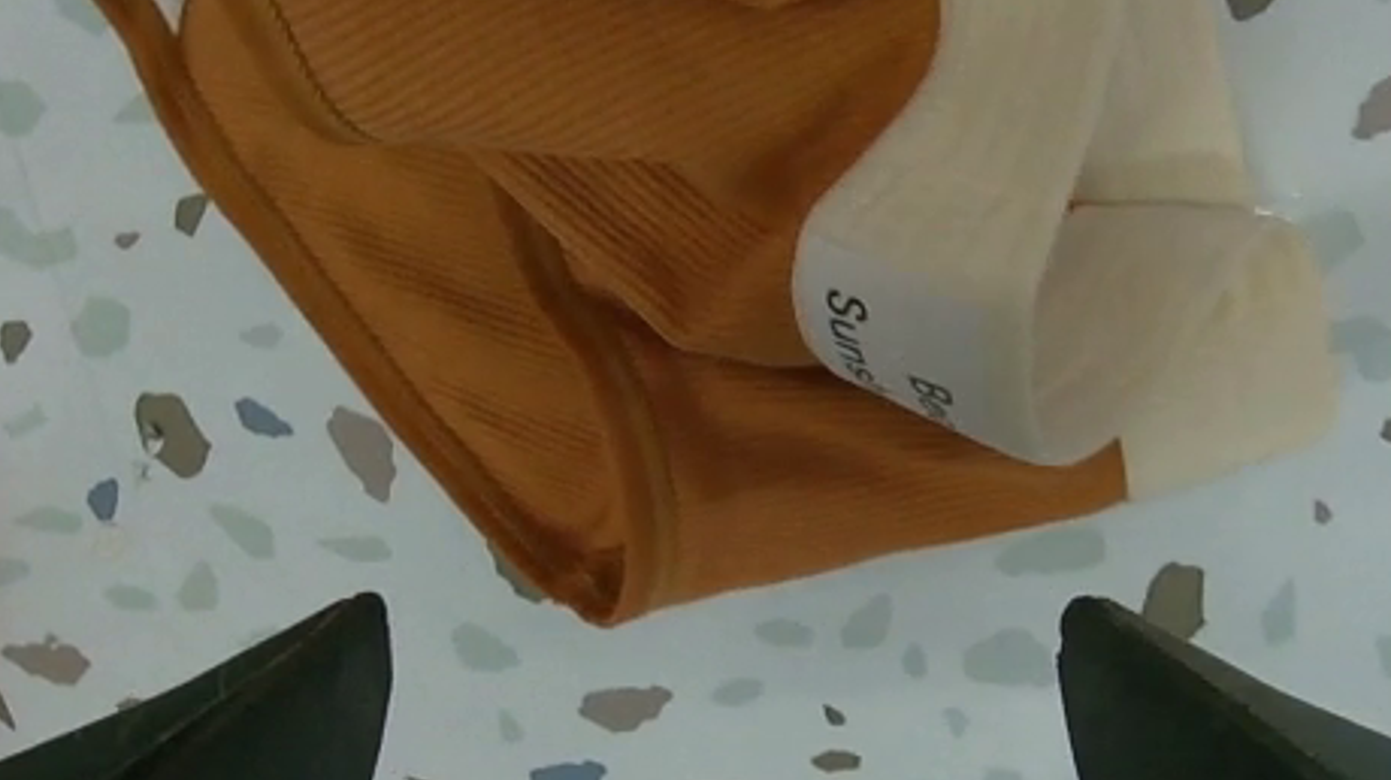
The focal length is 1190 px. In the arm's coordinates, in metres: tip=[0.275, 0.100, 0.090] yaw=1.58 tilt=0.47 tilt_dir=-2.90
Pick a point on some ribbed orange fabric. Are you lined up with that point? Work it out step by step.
Ribbed orange fabric: at (545, 25)
Spot straight below the gripper: (762, 467)
Error right in the image ≈ -0.024 m
Error up in the image ≈ 0.069 m
Image right, in the arm's axes = (cos(yaw), sin(yaw)) = (cos(1.58), sin(1.58)) = (-0.009, 1.000)
Image up, in the arm's axes = (-sin(yaw), cos(yaw)) = (-1.000, -0.009)
Move = error right * image right + error up * image up = -0.024 * (-0.009, 1.000) + 0.069 * (-1.000, -0.009) = (-0.069, -0.025) m
New position = tip + move = (0.275, 0.100) + (-0.069, -0.025) = (0.206, 0.075) m
Distance to move = sqrt((-0.069)^2 + (-0.025)^2) = 0.073 m
Lined up (within 0.02 m)? 0.073 >= 0.02, so no
